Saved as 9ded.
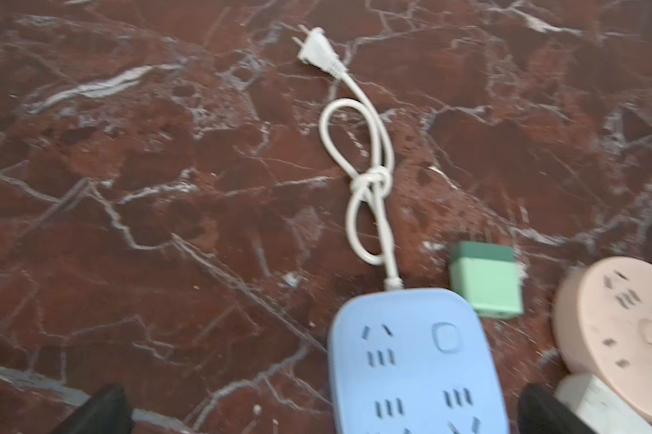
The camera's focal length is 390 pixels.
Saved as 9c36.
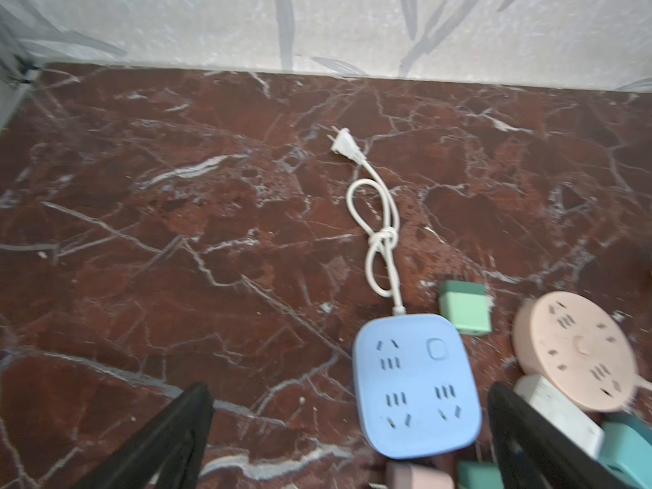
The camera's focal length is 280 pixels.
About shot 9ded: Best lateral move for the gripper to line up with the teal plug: right.
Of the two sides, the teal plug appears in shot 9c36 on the right.
